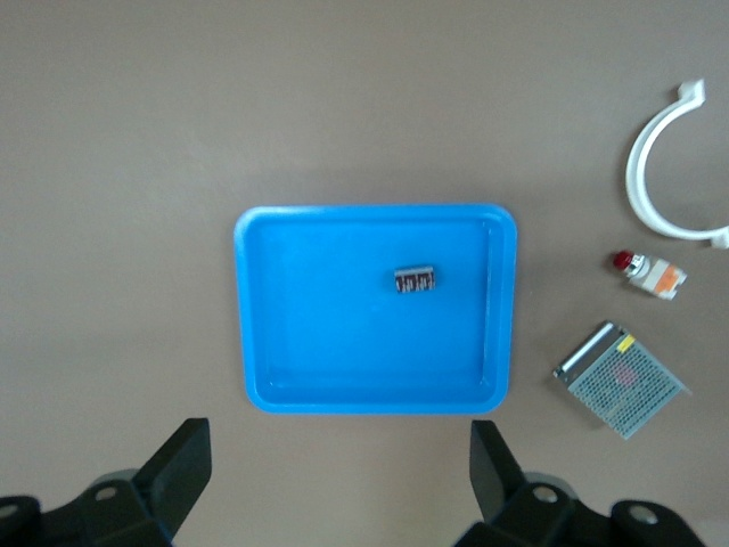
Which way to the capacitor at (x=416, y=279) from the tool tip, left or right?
right
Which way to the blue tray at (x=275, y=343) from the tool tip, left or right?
left
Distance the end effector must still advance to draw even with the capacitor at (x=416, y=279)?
375 mm
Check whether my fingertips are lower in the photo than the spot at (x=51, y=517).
no
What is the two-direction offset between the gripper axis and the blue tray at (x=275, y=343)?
left by 112 mm, down by 59 mm
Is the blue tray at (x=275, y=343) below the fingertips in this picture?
no
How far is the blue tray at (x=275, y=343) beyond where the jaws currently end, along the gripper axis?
408 mm
